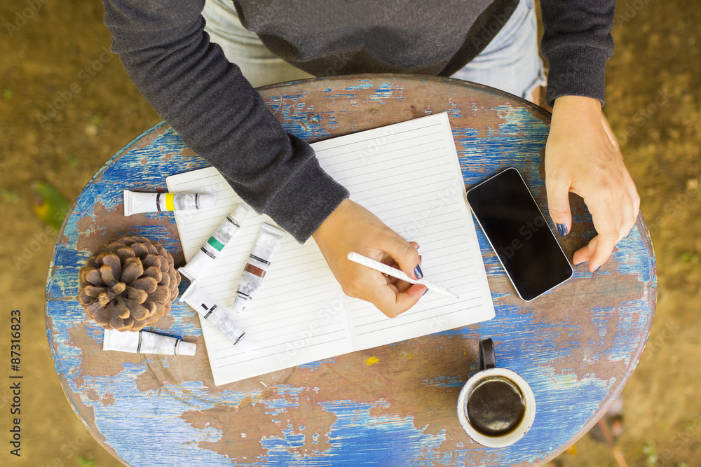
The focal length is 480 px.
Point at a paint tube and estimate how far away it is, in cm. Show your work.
Location: (146, 343)
Endpoints: (104, 339), (195, 348)
Apparent span = √((195 − 104)² + (348 − 339)²) = 91 px
Actual span ≈ 9.9 cm
Distance from the camera = focal length × actual span ÷ apparent span = 480 × 9.9 ÷ 91 = 52.2 cm
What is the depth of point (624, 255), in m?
0.529
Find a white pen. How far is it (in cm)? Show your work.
Location: (398, 274)
Endpoints: (349, 254), (458, 297)
Apparent span = √((458 − 349)² + (297 − 254)²) = 117 px
Actual span ≈ 11.4 cm
Distance from the camera = focal length × actual span ÷ apparent span = 480 × 11.4 ÷ 117 = 46.8 cm
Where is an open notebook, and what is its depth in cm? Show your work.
Location: (304, 276)
Endpoints: (203, 323), (464, 194)
Apparent span = √((464 − 203)² + (323 − 194)²) = 291 px
Actual span ≈ 31.8 cm
Distance from the camera = focal length × actual span ÷ apparent span = 480 × 31.8 ÷ 291 = 52.5 cm
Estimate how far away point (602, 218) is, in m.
0.492
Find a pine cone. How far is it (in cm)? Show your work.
Location: (128, 283)
Endpoints: (83, 305), (172, 262)
Apparent span = √((172 − 83)² + (305 − 262)²) = 99 px
Actual span ≈ 9.9 cm
Distance from the camera = focal length × actual span ÷ apparent span = 480 × 9.9 ÷ 99 = 48.0 cm
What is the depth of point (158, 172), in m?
0.528
